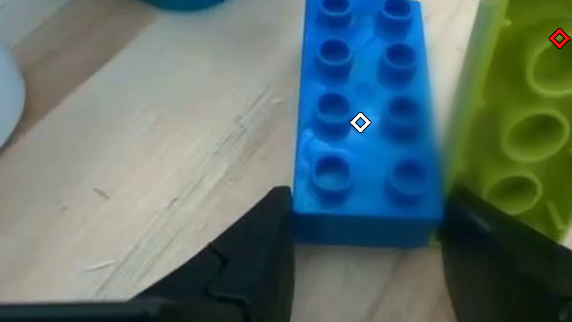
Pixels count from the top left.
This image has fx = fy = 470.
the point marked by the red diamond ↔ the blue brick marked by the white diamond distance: 1.7 inches
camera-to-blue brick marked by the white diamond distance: 4.2 inches
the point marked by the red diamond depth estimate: 3.0 inches
